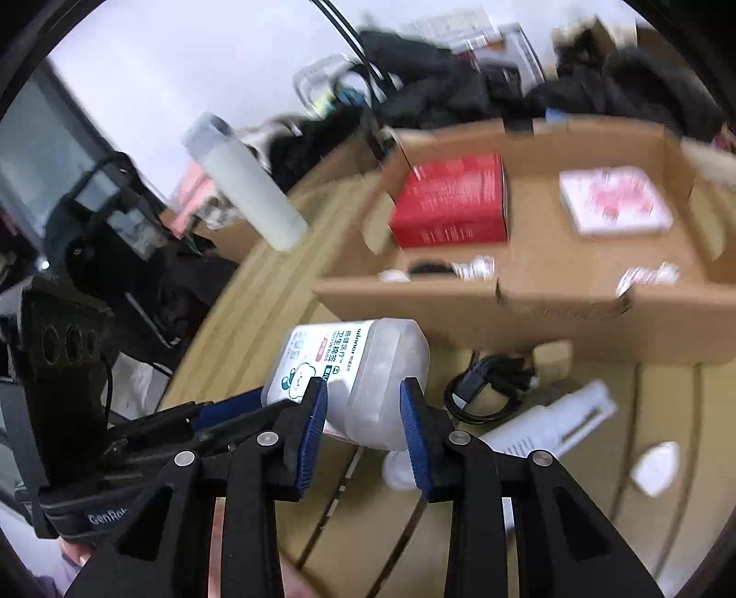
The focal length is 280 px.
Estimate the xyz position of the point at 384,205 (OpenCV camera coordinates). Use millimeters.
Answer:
(21, -102, 260)

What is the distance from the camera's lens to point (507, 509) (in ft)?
0.27

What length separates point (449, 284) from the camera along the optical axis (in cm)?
13.8

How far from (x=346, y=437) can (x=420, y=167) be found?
0.932 ft

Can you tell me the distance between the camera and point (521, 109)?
33.0 centimetres

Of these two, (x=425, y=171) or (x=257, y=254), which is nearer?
(x=425, y=171)

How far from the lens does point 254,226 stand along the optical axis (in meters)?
0.37

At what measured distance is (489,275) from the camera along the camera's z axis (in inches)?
8.14

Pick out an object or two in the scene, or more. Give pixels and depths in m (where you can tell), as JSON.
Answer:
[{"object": "red carton", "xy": [453, 203], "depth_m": 0.224}, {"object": "coiled black cable", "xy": [488, 387]}, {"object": "open cardboard box", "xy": [529, 318], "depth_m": 0.127}, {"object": "white spray bottle", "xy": [552, 428], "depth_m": 0.111}, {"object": "pink-printed packet", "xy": [614, 200]}]

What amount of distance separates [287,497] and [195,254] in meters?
0.86

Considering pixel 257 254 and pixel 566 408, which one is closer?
pixel 566 408

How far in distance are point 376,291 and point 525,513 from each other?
134 millimetres

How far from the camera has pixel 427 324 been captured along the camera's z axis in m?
0.18

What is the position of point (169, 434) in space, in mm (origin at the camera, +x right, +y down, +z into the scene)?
(-111, 71, 124)

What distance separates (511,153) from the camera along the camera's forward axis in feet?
0.76

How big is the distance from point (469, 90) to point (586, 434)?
48.9 cm

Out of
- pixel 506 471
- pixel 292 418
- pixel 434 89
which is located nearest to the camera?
pixel 506 471

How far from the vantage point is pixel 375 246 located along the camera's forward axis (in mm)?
247
